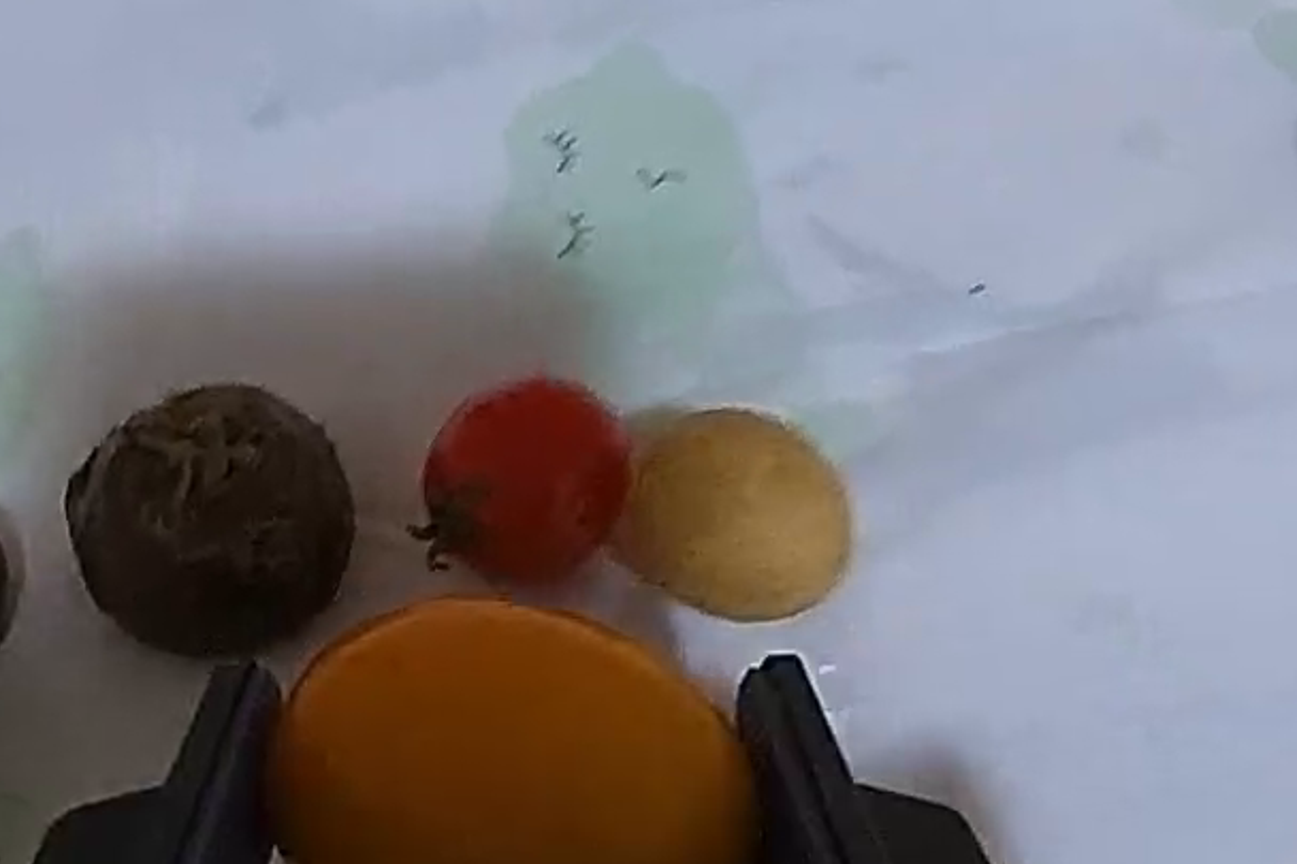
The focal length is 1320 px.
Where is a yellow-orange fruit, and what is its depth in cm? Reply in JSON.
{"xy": [515, 803], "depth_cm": 9.9}
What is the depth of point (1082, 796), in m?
0.133
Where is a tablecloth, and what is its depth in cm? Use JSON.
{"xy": [937, 30], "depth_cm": 23.0}
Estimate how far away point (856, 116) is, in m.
0.218
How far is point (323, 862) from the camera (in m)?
0.105
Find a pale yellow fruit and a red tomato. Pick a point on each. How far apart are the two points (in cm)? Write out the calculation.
Pale yellow fruit: pixel (737, 510), depth ≈ 14.6 cm
Red tomato: pixel (523, 474), depth ≈ 15.7 cm
Gap across the image ≈ 2.4 cm
Depth gap = 15.7 - 14.6 = 1.1 cm
Straight-line distance = √(gap across the image² + depth gap²) = √(2.4² + 1.1²) = 2.6 cm
